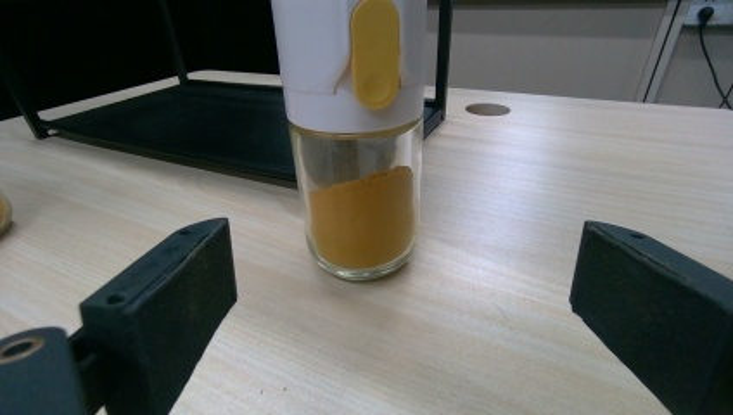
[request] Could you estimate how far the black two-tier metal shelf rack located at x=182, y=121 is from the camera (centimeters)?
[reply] Around 46.1 centimeters
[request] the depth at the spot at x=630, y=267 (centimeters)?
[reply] Around 7.8 centimeters
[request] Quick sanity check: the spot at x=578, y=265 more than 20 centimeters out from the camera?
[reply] No
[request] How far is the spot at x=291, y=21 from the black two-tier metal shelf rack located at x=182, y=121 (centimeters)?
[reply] Around 36.7 centimeters
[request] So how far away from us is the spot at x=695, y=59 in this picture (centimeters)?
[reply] Around 111.1 centimeters
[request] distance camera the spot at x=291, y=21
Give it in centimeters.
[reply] Around 15.3 centimeters
